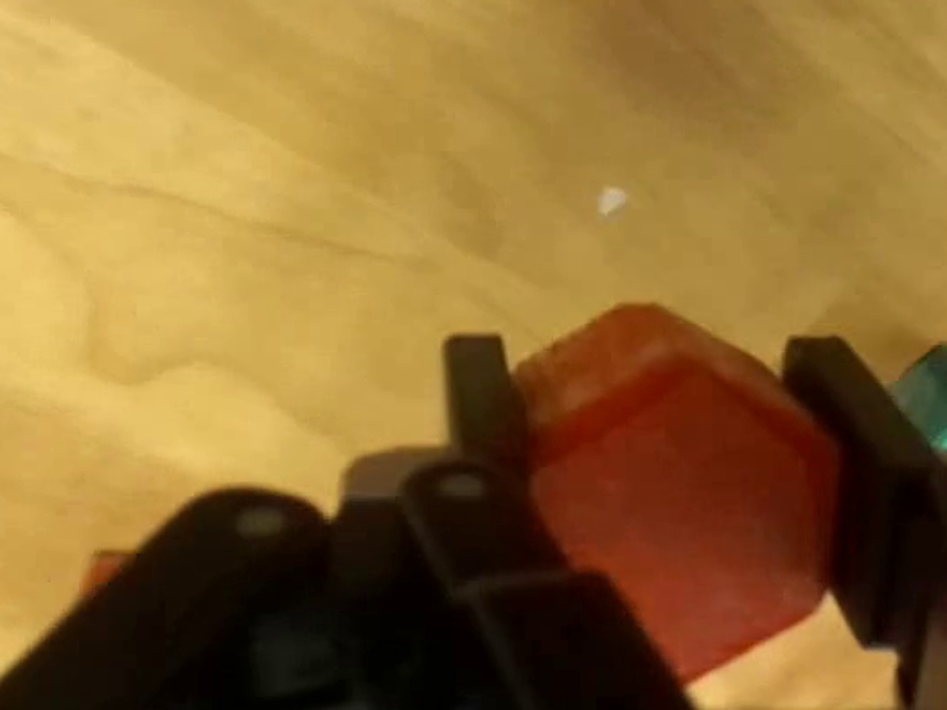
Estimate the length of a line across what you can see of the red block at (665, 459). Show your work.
Actual span ≈ 4.6 cm
Edge pixels: (561, 342), (804, 616)
Span in the image = √((804 − 561)² + (616 − 342)²) = 366 px
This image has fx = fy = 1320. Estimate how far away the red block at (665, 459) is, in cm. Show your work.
Depth = focal length × actual span / span in the image = 1320 × 4.6 / 366 = 16.6 cm
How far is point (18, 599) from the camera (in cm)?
33.0
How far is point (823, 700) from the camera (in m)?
0.346
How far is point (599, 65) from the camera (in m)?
0.254
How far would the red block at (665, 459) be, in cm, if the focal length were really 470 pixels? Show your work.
Depth = focal length × actual span / span in the image = 470 × 4.6 / 366 = 5.9 cm
